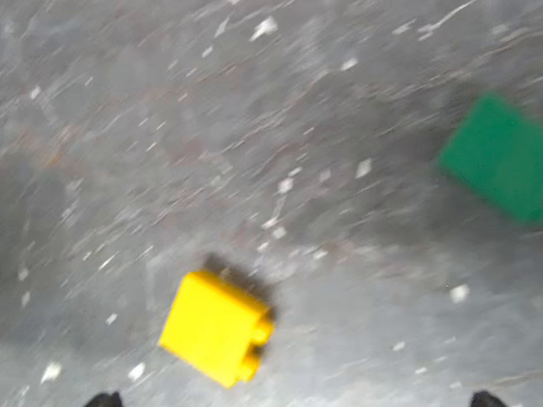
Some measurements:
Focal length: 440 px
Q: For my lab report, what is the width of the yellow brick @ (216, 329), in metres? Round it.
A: 0.04 m
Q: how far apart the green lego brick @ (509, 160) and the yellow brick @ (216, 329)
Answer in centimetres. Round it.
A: 14 cm
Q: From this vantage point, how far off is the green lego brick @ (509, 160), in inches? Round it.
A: 7 in
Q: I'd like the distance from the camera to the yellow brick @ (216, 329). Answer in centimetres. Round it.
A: 19 cm
